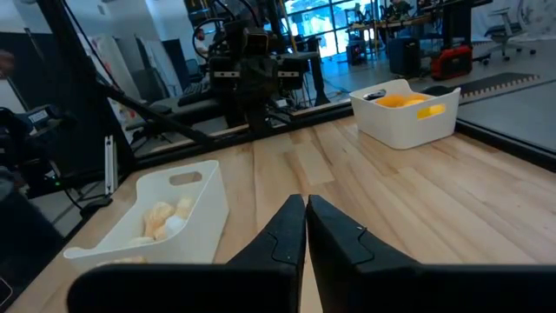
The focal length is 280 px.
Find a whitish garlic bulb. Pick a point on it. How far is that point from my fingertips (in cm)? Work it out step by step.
Where the fingertips would meet: pixel (308, 206), depth ≈ 10.9 cm
Whitish garlic bulb: pixel (153, 213), depth ≈ 41.9 cm
Ahead = object depth - fingertip depth = 41.9 - 10.9 = 31.0 cm
Right of the fingertips ≈ -20.0 cm
Down from the fingertips ≈ 6.3 cm
Distance = √(ahead² + right² + down²) = √(31.0² + (-20.0)² + 6.3²) = 37.4 cm
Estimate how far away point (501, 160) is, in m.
0.41
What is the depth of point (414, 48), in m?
4.09
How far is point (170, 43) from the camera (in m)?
4.75
